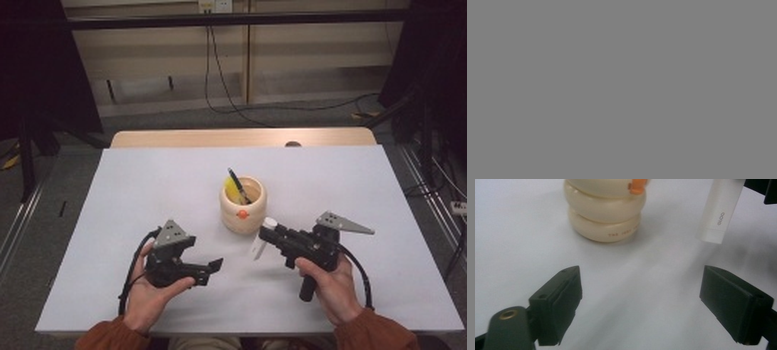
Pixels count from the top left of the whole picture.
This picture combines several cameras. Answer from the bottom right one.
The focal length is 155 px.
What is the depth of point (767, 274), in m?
0.225
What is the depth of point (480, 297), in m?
0.146
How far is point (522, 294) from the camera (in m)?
0.153
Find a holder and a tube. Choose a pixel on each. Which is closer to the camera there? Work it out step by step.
Holder: at (604, 211), depth ≈ 16.7 cm
Tube: at (721, 211), depth ≈ 12.9 cm
Depths: 12.9 < 16.7
Closer to the camera: tube
